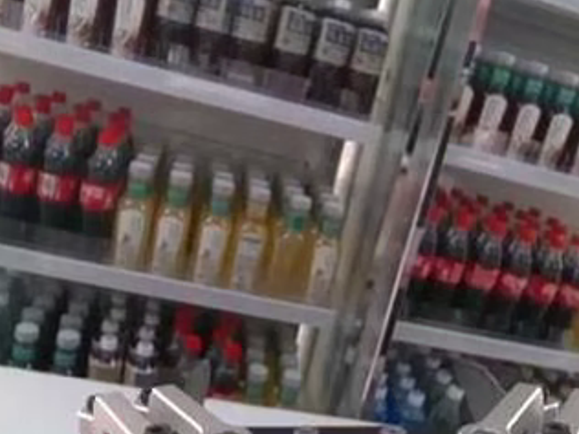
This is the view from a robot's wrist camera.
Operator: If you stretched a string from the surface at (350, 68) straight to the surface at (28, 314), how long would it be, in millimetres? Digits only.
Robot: 763
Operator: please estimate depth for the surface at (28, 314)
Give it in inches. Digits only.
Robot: 45.3
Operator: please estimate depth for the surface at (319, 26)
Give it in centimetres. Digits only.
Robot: 109.4
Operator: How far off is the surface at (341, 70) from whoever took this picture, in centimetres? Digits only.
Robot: 112.2
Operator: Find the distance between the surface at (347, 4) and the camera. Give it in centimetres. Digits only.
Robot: 109.3
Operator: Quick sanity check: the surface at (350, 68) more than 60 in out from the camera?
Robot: No
